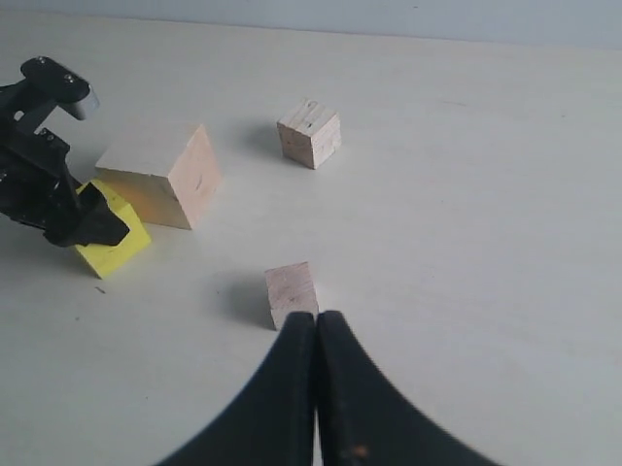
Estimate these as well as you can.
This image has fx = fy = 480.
Input: If a vertical line is drawn on the image halfway between the small cube seen at column 309, row 130 and the yellow cube seen at column 104, row 259, is the small cube seen at column 309, row 130 to its left or right?
Output: right
Input: If the items were numbered upward starting from the bottom of the picture, which of the small cube seen at column 309, row 130 or the yellow cube seen at column 104, row 259 gets the larger number?
Output: the small cube
Input: Suppose someone at the camera is told the small cube seen at column 309, row 130 is leftward of the yellow cube seen at column 104, row 259. Were they told the truth?
Output: no
